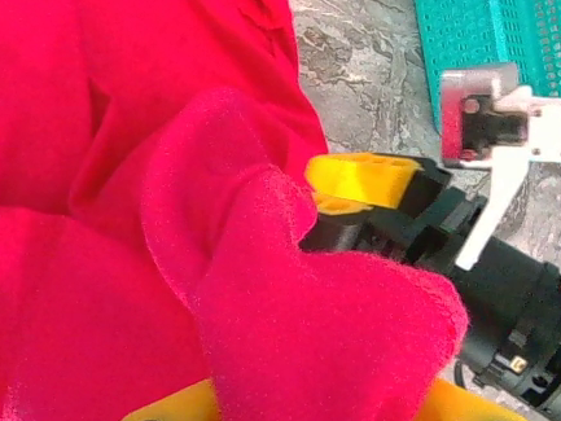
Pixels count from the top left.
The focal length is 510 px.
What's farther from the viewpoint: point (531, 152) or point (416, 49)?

point (416, 49)

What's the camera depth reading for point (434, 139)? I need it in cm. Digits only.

47.8

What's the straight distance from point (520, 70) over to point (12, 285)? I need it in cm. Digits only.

54.5

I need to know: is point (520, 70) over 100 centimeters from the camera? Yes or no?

no

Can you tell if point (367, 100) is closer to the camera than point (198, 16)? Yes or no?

no

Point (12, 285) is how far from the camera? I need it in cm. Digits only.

24.9

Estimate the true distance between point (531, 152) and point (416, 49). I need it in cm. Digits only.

33.5

